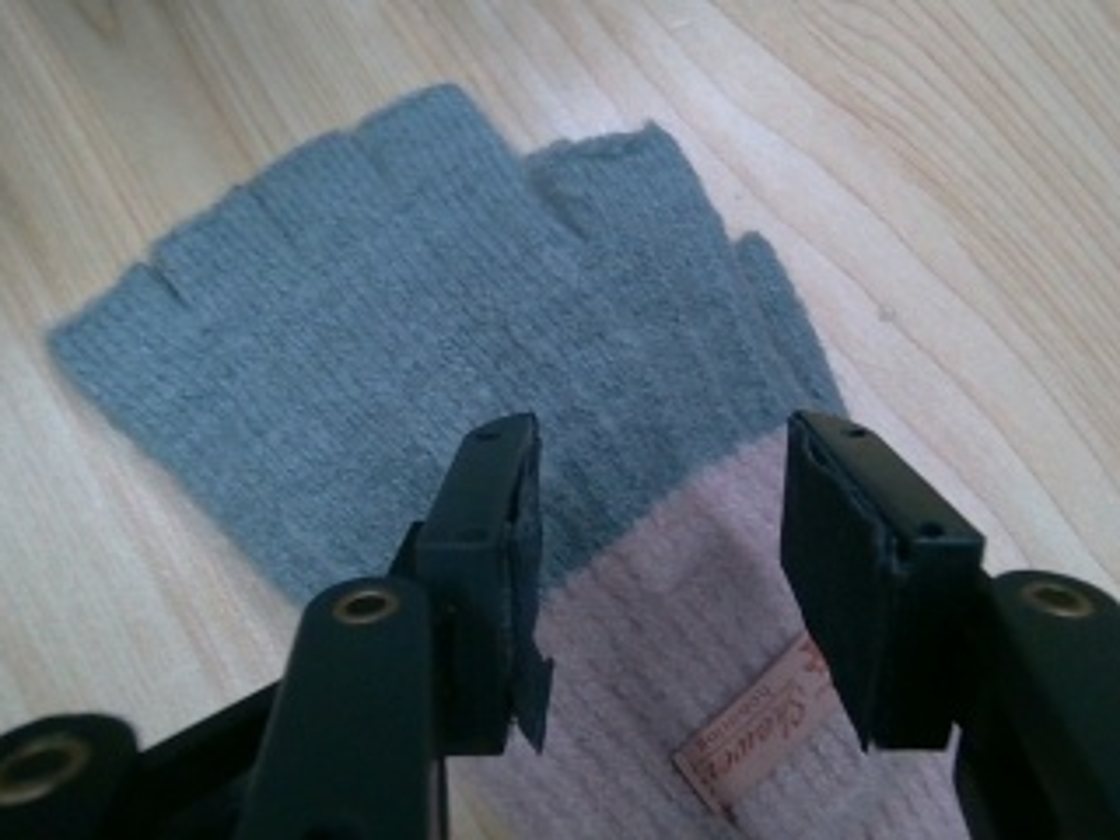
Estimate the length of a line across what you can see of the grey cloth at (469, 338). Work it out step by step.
Real size ≈ 11.4 cm
Edges: (201, 503), (703, 196)
Size in the image = sqrt((703 - 201)^2 + (503 - 196)^2) = 588 px
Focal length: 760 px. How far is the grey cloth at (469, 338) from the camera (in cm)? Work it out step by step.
Depth = focal length * real size / size in the image = 760 * 11.4 / 588 = 14.7 cm
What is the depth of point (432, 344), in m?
0.14
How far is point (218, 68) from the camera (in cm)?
15.7
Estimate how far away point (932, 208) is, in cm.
17.1
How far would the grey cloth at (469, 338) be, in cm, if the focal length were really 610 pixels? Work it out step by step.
Depth = focal length * real size / size in the image = 610 * 11.4 / 588 = 11.8 cm
